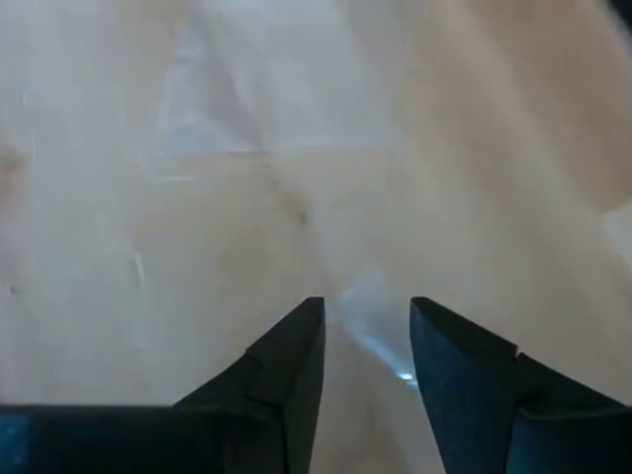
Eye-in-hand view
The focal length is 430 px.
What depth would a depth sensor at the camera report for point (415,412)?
115mm
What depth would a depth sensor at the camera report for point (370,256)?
127mm
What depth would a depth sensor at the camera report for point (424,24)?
151mm
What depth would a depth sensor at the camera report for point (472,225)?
131mm
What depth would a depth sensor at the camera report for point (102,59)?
140mm
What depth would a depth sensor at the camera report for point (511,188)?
135mm
